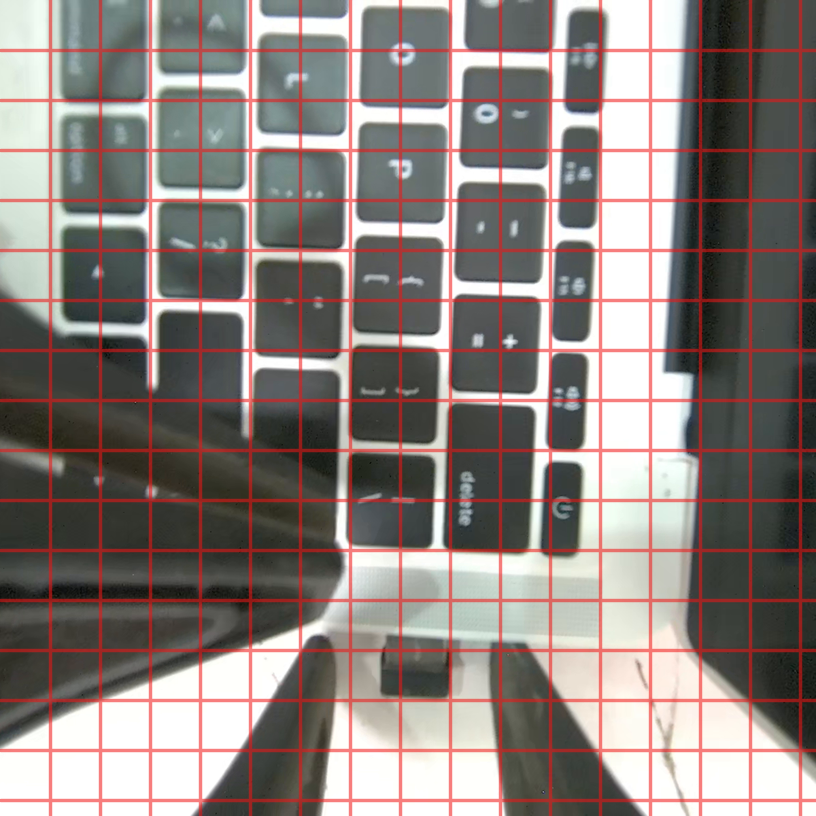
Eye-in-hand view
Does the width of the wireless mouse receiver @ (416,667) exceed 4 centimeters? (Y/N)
N.
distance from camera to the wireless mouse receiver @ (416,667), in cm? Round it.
Approximately 9 centimeters.
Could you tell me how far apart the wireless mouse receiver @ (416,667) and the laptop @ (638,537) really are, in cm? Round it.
Approximately 5 centimeters.
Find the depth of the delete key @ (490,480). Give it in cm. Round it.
Approximately 9 centimeters.
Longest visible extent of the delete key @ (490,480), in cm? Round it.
Approximately 3 centimeters.
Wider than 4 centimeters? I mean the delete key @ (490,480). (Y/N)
N.
